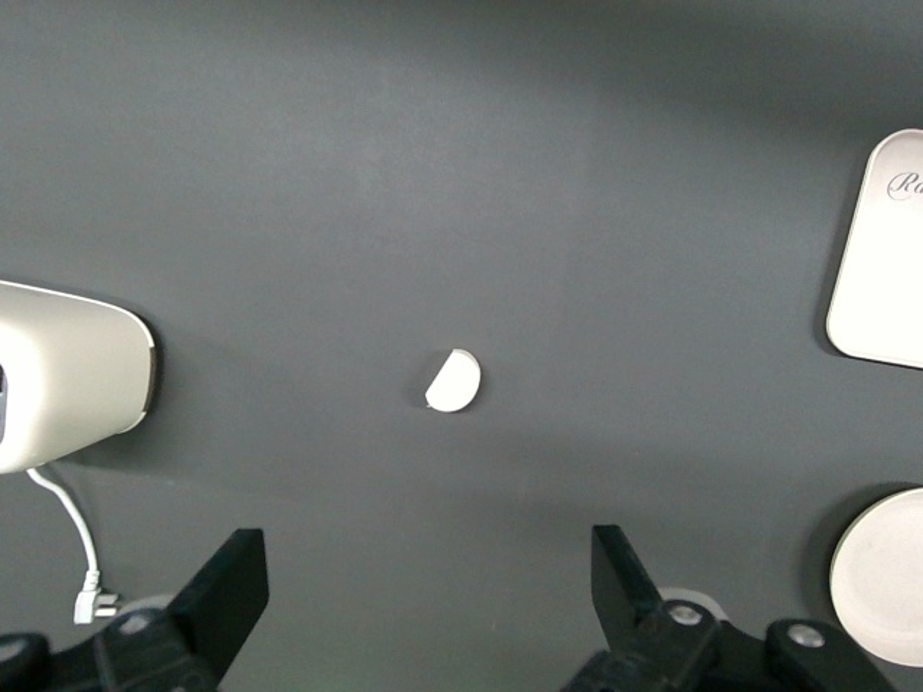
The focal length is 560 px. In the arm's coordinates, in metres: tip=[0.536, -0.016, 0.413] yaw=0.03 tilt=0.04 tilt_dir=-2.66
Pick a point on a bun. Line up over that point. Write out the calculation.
Bun: pixel (453, 384)
Spot straight below the gripper: (471, 372)
Offset right in the picture ≈ -0.018 m
Offset up in the picture ≈ -0.010 m
Picture right, in the arm's axes = (cos(yaw), sin(yaw)) = (cos(0.03), sin(0.03)) = (1.000, 0.030)
Picture up, in the arm's axes = (-sin(yaw), cos(yaw)) = (-0.030, 1.000)
Move = offset right · picture right + offset up · picture up = -0.018 · (1.000, 0.030) + (-0.010) · (-0.030, 1.000) = (-0.018, -0.011) m
Target = tip + move = (0.536, -0.016) + (-0.018, -0.011) = (0.518, -0.027) m
Distance to move = √((-0.018)² + (-0.011)²) = 0.021 m
Lined up before moving (within 0.02 m)? 0.021 ≥ 0.02, so no
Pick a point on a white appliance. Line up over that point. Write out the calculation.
White appliance: pixel (65, 375)
Spot straight below the gripper: (471, 372)
Offset right in the picture ≈ -0.329 m
Offset up in the picture ≈ 0.018 m
Picture right, in the arm's axes = (cos(yaw), sin(yaw)) = (cos(0.03), sin(0.03)) = (1.000, 0.030)
Picture up, in the arm's axes = (-sin(yaw), cos(yaw)) = (-0.030, 1.000)
Move = offset right · picture right + offset up · picture up = -0.329 · (1.000, 0.030) + 0.018 · (-0.030, 1.000) = (-0.330, 0.008) m
Target = tip + move = (0.536, -0.016) + (-0.330, 0.008) = (0.206, -0.008) m
Distance to move = √((-0.330)² + 0.008²) = 0.330 m
Lined up before moving (within 0.02 m)? 0.330 ≥ 0.02, so no
